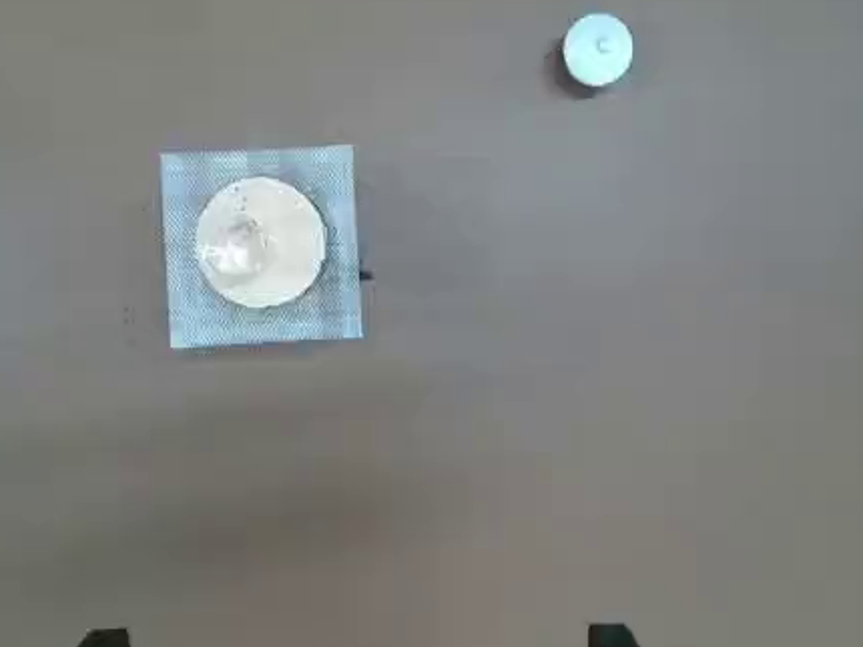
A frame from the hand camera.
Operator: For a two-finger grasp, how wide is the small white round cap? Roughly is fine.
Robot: Roughly 52 mm.
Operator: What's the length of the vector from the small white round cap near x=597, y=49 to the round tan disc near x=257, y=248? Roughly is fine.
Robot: Looks like 295 mm.
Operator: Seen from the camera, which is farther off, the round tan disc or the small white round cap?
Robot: the small white round cap
